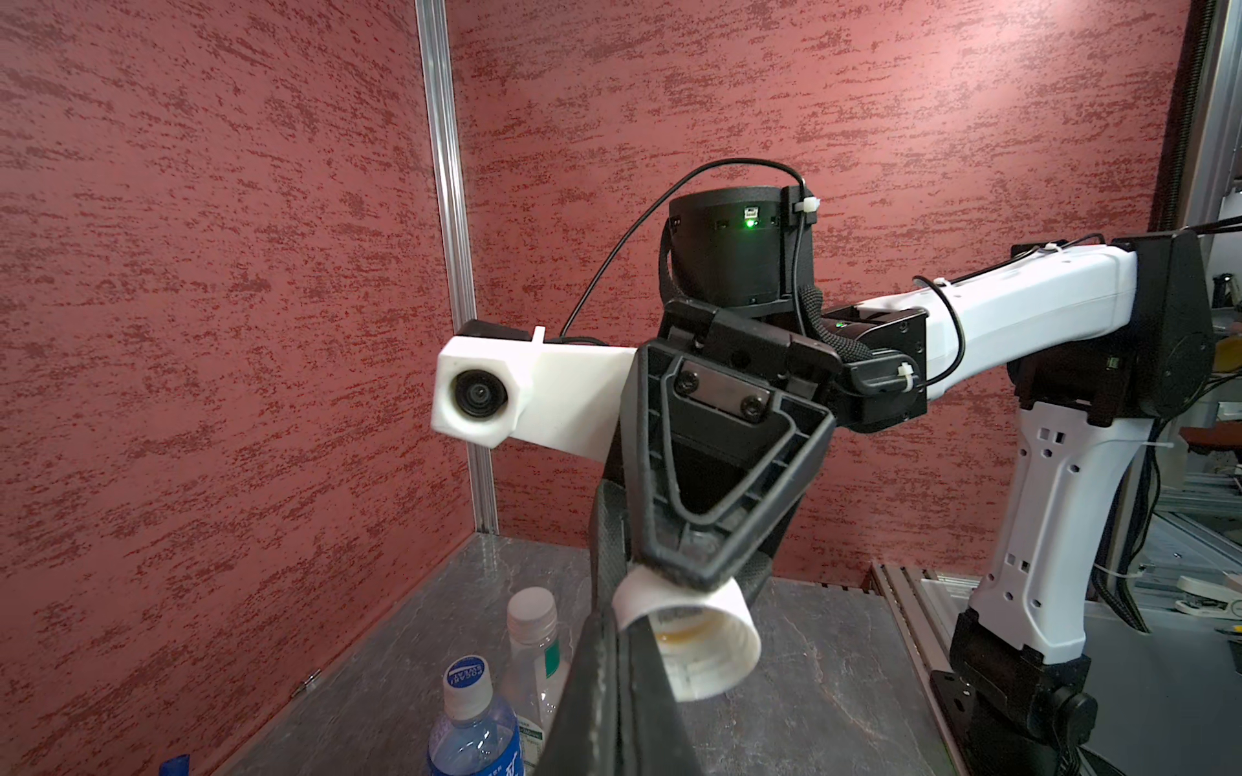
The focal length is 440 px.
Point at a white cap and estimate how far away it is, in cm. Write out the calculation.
Location: (468, 677)
Endpoints: (443, 689), (492, 686)
Size in pixels = √((492 - 443)² + (689 - 686)²) = 49 px
Actual size ≈ 3.1 cm
Distance from the camera = focal length × actual size / size in pixels = 440 × 3.1 / 49 = 27.8 cm
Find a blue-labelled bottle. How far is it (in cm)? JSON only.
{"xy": [472, 747], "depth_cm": 28.9}
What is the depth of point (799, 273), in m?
0.228
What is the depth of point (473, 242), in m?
0.834
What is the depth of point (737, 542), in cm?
9.1
